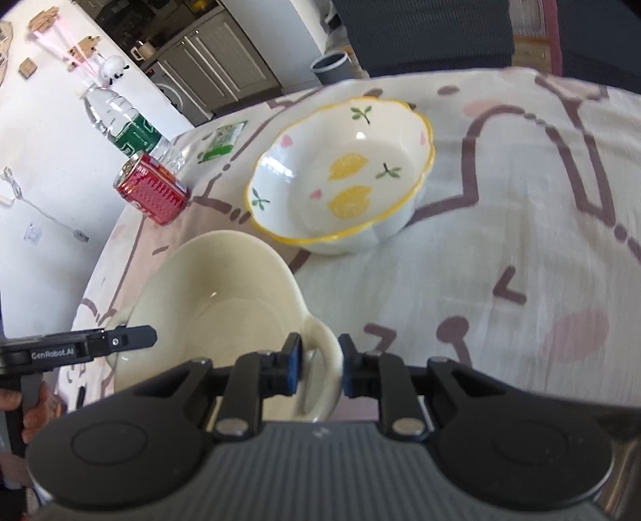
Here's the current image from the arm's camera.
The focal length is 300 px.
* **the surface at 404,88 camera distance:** 27.7 cm
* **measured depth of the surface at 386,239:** 20.5 cm
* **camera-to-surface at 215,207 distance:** 31.7 cm
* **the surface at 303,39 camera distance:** 149.6 cm
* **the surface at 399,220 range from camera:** 18.4 cm
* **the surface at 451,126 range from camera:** 22.6 cm
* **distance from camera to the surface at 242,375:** 7.9 cm
